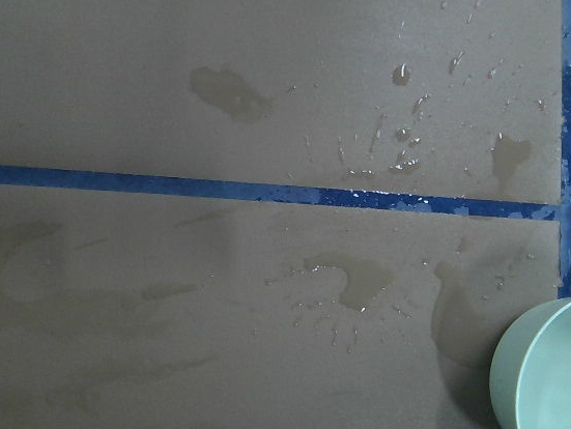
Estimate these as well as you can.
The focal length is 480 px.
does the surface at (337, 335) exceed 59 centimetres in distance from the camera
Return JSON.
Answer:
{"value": false}
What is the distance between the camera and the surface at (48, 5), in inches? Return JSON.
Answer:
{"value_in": 10}
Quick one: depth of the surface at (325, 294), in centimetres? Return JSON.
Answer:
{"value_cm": 28}
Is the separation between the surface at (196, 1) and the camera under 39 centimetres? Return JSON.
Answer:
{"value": true}
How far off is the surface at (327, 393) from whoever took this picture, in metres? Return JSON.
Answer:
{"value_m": 0.27}
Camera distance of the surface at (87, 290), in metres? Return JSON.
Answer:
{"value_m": 0.26}
